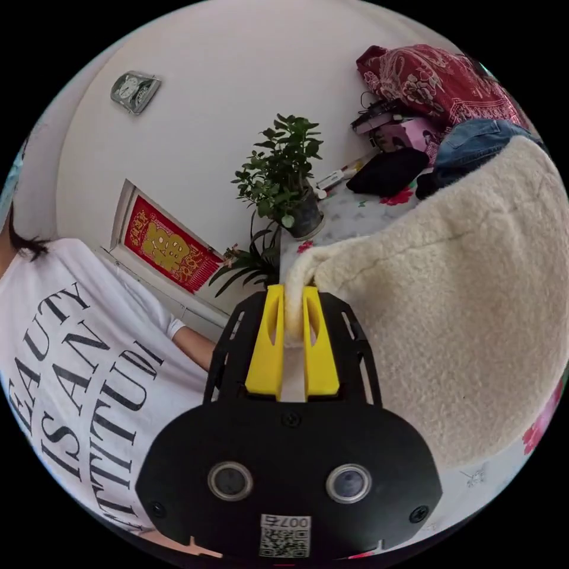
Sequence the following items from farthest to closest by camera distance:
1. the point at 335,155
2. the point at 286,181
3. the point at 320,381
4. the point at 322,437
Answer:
the point at 335,155
the point at 286,181
the point at 320,381
the point at 322,437

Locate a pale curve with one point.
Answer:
(462,309)

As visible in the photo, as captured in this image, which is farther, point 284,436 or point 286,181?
point 286,181

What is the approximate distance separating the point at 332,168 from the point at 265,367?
3.532 ft

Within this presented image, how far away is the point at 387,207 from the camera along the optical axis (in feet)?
1.48

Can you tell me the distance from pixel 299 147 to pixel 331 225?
31.4 cm

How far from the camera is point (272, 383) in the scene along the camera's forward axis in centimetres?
6.1

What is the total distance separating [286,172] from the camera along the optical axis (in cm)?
48.7

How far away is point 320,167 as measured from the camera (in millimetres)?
787

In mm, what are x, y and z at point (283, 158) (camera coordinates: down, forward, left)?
(-456, 465, 6)

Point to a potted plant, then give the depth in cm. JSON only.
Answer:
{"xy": [284, 178], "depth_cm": 49.2}

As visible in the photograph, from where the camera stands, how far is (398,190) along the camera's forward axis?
0.43m

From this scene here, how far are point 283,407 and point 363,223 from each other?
586mm

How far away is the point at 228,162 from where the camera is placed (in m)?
0.77

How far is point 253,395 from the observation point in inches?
2.32

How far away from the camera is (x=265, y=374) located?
0.06m

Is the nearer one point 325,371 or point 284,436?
point 284,436

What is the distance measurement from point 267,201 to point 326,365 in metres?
0.50

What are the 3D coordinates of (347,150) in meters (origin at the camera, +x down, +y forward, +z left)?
(-0.794, 0.702, -0.353)
